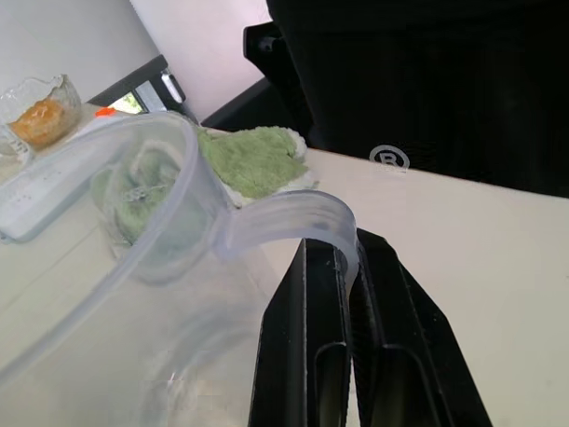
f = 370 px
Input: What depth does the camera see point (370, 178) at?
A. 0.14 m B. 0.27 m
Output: B
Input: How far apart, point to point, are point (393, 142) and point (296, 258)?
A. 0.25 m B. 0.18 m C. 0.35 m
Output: C
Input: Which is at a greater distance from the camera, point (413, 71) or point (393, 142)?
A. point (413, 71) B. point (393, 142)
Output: B
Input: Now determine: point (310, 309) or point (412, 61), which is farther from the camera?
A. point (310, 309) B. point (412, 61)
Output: B
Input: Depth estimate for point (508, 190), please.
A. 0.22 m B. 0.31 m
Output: A
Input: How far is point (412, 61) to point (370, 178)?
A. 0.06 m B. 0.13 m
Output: B
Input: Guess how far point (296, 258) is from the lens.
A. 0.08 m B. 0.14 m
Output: A
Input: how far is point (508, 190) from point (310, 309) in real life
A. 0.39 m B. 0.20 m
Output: B
